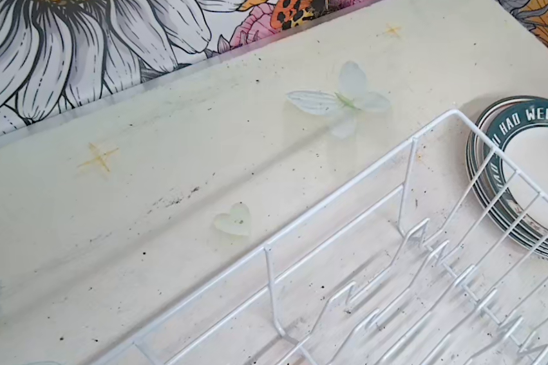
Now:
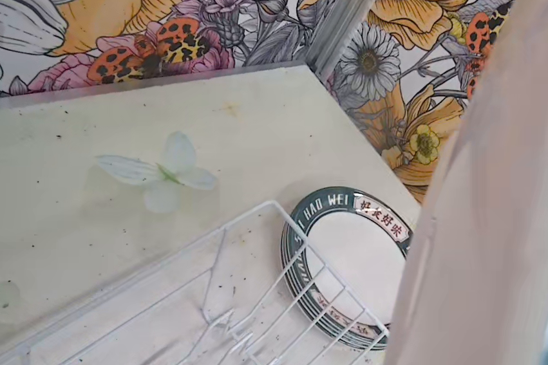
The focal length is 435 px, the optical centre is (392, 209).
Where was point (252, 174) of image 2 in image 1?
[420, 91]
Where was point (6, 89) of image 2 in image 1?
[215, 49]
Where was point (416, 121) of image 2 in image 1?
out of view
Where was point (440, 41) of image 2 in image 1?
out of view
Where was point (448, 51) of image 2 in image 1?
out of view
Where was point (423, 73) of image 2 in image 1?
out of view
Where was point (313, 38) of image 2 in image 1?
out of view
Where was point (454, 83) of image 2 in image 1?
out of view
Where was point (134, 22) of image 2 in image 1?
out of view
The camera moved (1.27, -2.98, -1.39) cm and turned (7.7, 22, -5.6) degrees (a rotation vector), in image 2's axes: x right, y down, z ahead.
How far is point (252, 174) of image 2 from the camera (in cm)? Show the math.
Match in image 1: (420, 91)
Lens distortion: small, but non-square pixels can throw off triangulation
Depth by eye ≈ 54.6 cm
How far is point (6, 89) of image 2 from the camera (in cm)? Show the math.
Match in image 1: (215, 49)
Lens distortion: small, but non-square pixels can throw off triangulation
Depth by eye ≈ 43.5 cm
